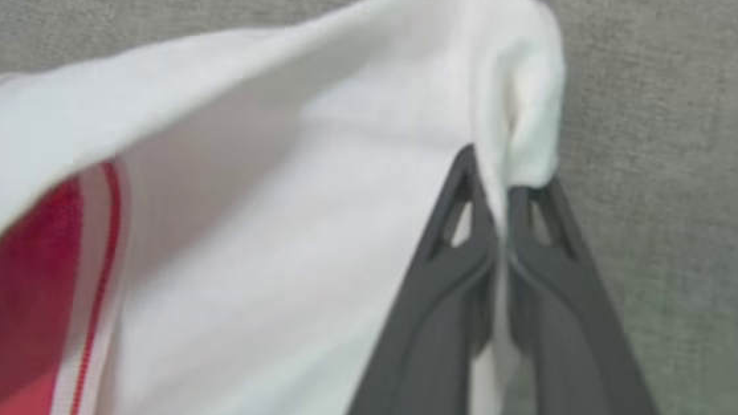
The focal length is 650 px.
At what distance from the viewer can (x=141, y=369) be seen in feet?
0.515

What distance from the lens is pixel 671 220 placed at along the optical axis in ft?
0.441

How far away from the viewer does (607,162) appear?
140 mm

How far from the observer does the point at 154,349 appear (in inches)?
6.09

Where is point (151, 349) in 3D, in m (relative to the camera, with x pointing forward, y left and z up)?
(0.155, 0.046, -0.030)

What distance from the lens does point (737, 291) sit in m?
0.129

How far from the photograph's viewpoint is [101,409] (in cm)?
15.4

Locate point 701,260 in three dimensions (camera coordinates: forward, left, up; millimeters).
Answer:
(132, -71, -12)

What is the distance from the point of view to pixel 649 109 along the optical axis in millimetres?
139

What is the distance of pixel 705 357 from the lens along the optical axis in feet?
0.426

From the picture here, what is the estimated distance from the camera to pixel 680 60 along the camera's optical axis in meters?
0.138
